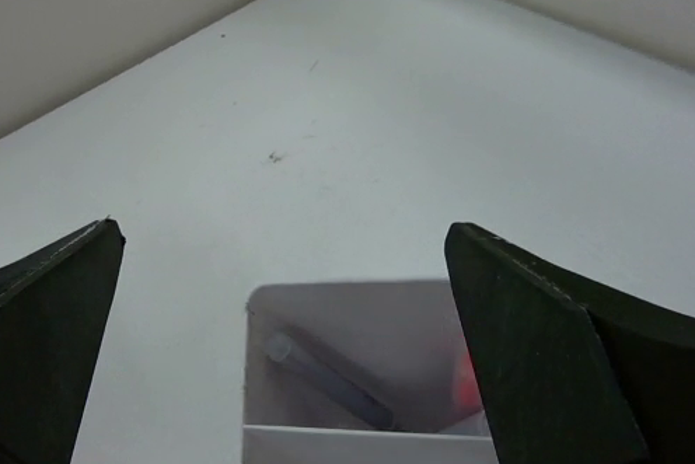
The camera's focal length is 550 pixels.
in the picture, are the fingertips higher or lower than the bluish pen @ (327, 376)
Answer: The fingertips are higher in the picture.
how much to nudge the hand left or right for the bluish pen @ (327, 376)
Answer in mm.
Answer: Approximately 20 mm right.
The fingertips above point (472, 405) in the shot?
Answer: Yes.
